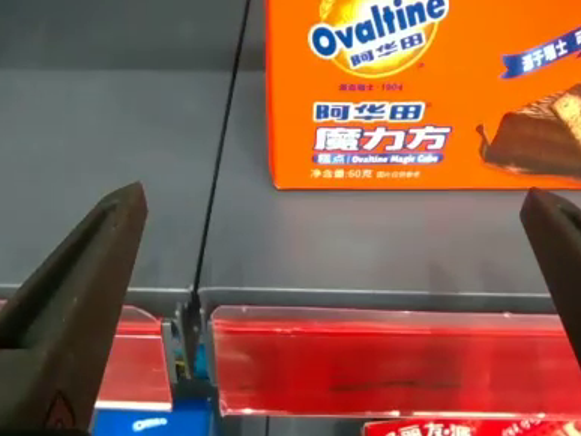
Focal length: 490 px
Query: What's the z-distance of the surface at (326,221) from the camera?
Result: 20.0 centimetres
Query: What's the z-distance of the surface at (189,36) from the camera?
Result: 27.8 centimetres
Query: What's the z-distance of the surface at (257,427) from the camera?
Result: 55.5 centimetres
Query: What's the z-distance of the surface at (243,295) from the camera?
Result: 18.2 centimetres
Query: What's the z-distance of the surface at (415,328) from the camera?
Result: 17.1 centimetres
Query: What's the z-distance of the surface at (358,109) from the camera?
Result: 17.5 centimetres
